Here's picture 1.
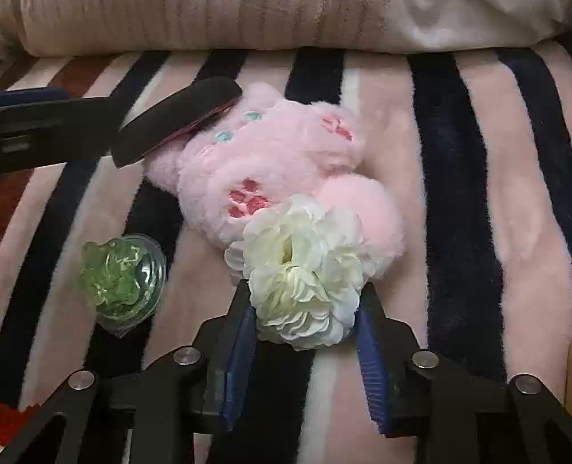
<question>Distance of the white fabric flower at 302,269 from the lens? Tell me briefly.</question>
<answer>Looks like 4.0 in.</answer>
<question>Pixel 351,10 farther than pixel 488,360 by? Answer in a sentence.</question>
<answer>Depth difference is 2.2 in.</answer>
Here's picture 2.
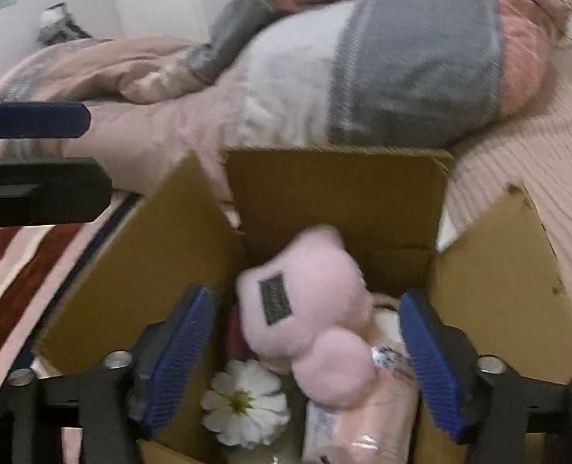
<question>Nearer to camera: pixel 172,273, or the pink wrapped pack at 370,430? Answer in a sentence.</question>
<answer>The pink wrapped pack at 370,430 is closer to the camera.</answer>
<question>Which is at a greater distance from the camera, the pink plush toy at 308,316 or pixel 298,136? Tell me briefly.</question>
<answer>Pixel 298,136, I'd say.</answer>
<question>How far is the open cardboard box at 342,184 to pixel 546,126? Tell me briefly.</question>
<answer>Straight line: 13.8 in.</answer>
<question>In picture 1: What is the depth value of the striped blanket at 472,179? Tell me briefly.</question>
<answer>Depth: 5.6 in.</answer>
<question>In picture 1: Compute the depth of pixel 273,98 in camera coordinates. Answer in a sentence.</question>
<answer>Its depth is about 5.7 in.</answer>
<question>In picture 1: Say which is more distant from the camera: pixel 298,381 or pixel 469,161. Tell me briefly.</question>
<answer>Farther: pixel 469,161</answer>
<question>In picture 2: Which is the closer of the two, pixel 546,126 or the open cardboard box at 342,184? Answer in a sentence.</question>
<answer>It's the open cardboard box at 342,184.</answer>
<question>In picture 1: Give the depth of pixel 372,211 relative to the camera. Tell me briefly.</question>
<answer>4.5 in or so.</answer>
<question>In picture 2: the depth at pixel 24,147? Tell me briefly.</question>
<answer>Maybe 20.1 in.</answer>
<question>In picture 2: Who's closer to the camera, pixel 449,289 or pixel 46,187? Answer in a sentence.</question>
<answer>Pixel 46,187 sits closer.</answer>
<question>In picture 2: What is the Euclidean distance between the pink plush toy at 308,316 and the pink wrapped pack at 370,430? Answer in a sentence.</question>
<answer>They're about 2.7 in apart.</answer>
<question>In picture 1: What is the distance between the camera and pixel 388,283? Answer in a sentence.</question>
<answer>The camera is 5.1 in from pixel 388,283.</answer>
